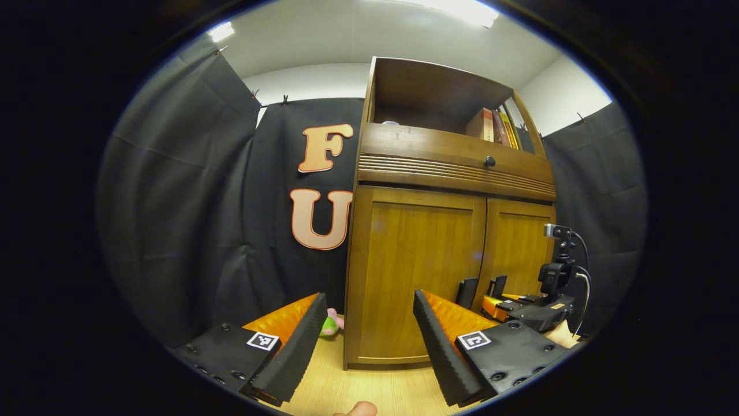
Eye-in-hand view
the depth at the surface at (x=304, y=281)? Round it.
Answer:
It's 90 centimeters away.
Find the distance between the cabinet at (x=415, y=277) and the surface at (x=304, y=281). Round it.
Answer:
roughly 77 centimeters
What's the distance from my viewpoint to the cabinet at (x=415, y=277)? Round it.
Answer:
33 centimeters, roughly.
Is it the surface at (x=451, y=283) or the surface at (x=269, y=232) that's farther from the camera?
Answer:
The surface at (x=269, y=232) sits farther back.
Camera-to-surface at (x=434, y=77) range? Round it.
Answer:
Roughly 53 centimeters.
